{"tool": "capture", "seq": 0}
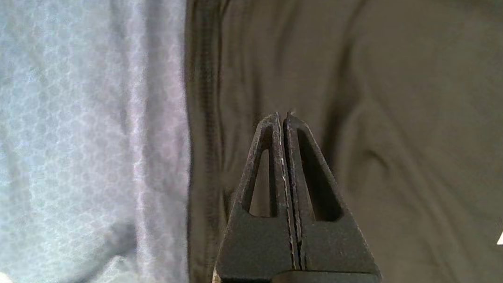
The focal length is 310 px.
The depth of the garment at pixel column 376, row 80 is 20.5 centimetres.
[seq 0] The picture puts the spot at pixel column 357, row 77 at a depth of 20.0 centimetres.
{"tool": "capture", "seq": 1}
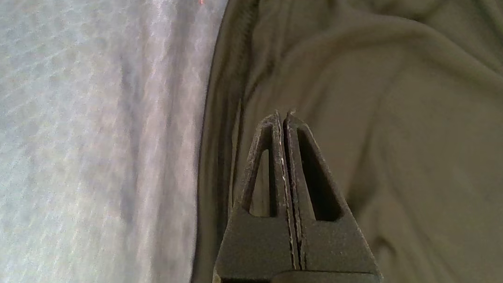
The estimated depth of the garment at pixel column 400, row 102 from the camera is 19.3 centimetres.
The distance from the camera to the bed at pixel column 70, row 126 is 14.1 centimetres.
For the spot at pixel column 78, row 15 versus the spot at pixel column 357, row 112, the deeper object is the spot at pixel column 357, row 112.
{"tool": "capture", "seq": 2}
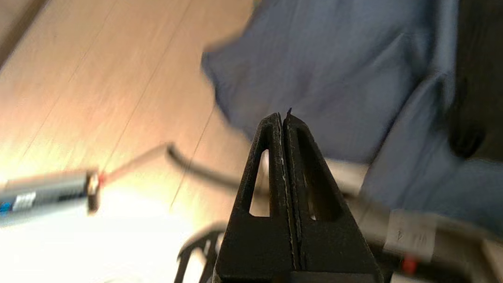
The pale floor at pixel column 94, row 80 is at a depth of 104.2 centimetres.
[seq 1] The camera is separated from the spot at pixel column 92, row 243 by 15.3 centimetres.
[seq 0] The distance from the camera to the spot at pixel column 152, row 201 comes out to 16.4 centimetres.
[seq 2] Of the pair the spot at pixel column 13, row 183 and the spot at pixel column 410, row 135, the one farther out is the spot at pixel column 13, row 183.
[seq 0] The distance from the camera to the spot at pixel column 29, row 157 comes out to 17.1 centimetres.
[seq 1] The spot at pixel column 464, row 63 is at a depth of 20.3 centimetres.
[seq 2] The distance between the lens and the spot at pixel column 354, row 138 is 37.0 centimetres.
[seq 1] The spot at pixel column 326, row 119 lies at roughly 17.5 centimetres from the camera.
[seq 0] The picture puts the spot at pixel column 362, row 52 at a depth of 19.9 centimetres.
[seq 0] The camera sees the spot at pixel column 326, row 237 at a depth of 7.8 centimetres.
